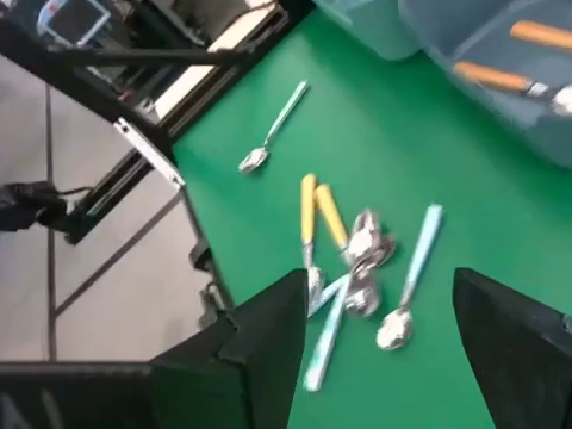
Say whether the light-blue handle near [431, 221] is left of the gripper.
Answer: no
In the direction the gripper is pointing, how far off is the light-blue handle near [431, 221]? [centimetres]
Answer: 28.7 cm
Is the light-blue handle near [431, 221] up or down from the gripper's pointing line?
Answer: down
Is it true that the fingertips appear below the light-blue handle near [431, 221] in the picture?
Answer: yes
